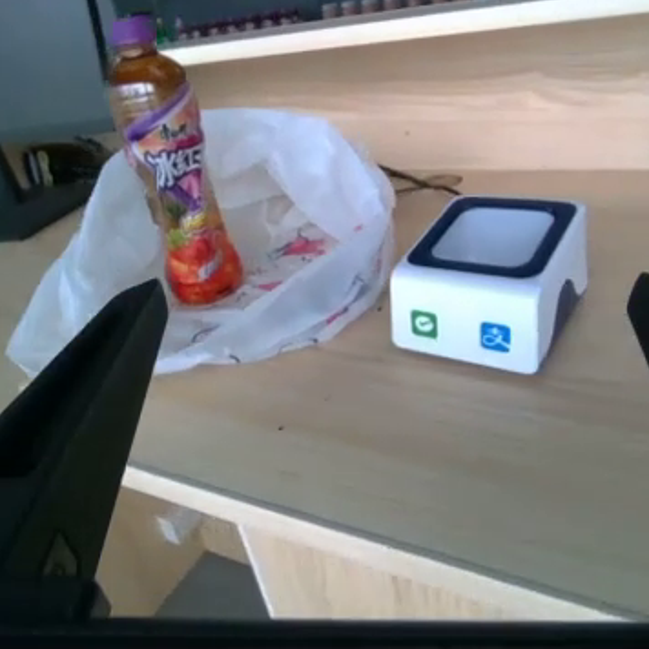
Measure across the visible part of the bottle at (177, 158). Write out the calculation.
Actual size ~ 5.2 cm
Edge pixels: (137, 172), (202, 150)
Size in the image = sqrt((202 - 137)**2 + (172 - 150)**2) = 69 px
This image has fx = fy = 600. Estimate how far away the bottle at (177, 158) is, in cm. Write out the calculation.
Depth = focal length * actual size / size in the image = 600 * 5.2 / 69 = 45.2 cm
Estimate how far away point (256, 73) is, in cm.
74.9
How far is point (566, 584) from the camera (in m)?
0.25
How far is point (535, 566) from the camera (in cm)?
26.2
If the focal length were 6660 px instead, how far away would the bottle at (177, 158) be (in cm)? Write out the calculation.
Depth = focal length * actual size / size in the image = 6660 * 5.2 / 69 = 501.9 cm
